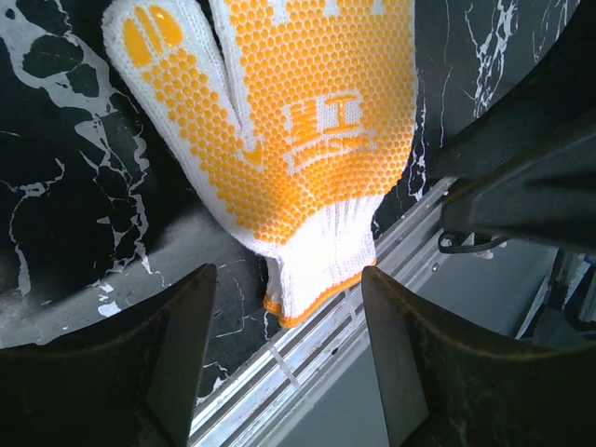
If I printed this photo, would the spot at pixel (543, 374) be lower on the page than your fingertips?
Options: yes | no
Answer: yes
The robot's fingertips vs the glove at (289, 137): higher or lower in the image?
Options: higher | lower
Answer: lower
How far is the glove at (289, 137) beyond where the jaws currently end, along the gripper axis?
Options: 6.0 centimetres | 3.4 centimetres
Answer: 6.0 centimetres
